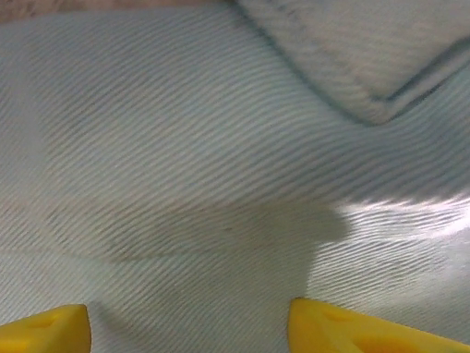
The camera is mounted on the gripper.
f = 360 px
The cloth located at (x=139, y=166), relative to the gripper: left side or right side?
Left.
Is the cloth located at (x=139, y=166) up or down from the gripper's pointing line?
Up.
